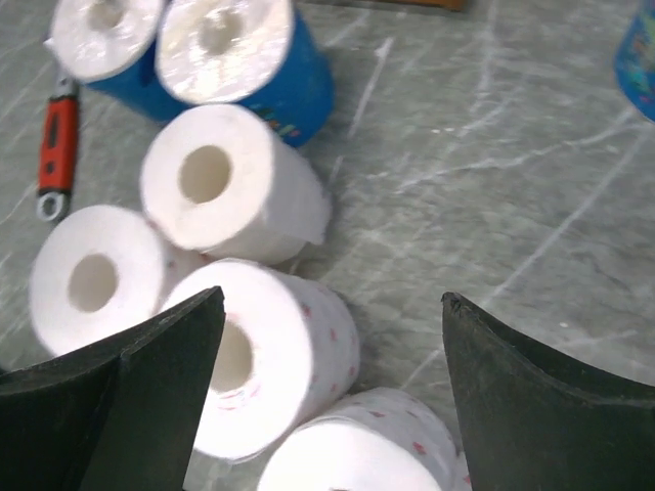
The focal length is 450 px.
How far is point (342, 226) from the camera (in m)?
0.376
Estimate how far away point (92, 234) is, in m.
0.301
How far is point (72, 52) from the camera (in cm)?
35.1
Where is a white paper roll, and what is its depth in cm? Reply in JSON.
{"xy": [289, 350], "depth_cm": 25.1}
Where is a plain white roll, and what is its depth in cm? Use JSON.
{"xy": [107, 270], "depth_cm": 29.6}
